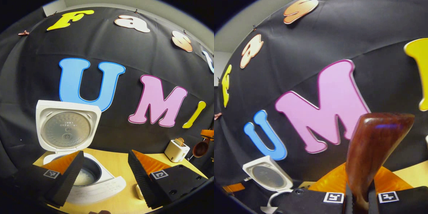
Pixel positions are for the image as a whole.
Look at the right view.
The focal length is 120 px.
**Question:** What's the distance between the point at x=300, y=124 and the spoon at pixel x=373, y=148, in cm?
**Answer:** Looks like 42.0 cm.

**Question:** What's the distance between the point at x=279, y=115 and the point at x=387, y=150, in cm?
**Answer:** Looks like 49.4 cm.

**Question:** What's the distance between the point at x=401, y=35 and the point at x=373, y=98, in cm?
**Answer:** Looks like 27.5 cm.

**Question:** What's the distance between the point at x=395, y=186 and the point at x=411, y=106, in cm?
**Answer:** Looks like 35.4 cm.

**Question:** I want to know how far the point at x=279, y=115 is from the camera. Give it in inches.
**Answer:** Maybe 19.5 in.

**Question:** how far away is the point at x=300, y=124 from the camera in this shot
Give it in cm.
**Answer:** About 45.8 cm from the camera.

